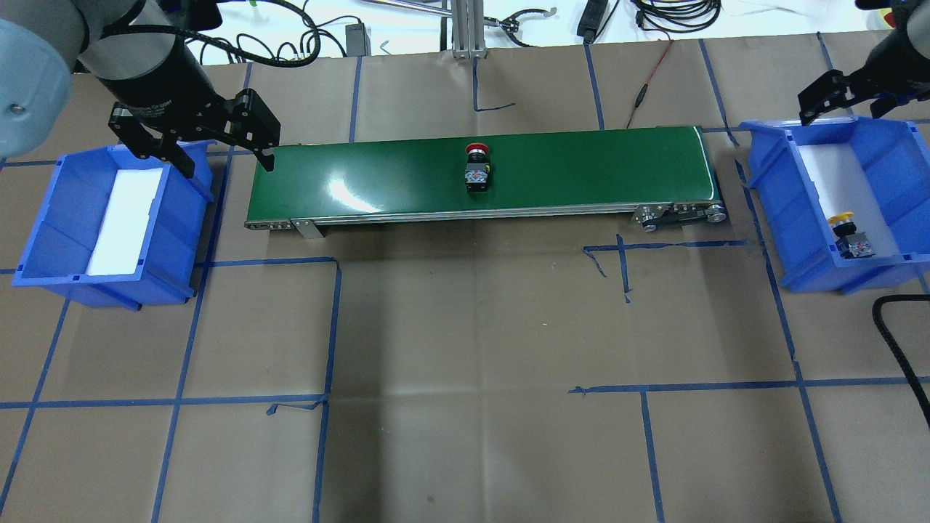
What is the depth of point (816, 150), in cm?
89.7
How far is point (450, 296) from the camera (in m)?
0.858
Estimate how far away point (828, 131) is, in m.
0.894
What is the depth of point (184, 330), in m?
0.860
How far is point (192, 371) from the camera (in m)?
0.830
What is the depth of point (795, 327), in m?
0.802
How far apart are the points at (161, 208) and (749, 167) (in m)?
1.006
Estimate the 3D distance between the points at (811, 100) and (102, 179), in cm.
113.0
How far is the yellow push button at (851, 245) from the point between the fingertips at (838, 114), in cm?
23.5
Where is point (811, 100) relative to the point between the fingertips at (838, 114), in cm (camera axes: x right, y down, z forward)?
-7.6, 0.1, -6.1
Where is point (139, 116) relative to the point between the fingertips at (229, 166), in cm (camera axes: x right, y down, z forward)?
-1.8, -2.0, -13.0
